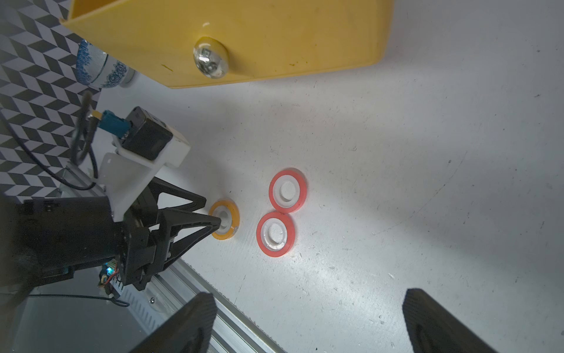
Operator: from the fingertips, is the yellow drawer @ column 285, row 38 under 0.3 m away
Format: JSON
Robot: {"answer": true}
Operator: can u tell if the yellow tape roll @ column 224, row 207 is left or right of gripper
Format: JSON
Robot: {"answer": "left"}
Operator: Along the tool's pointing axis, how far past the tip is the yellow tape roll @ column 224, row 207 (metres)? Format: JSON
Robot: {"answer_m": 0.179}
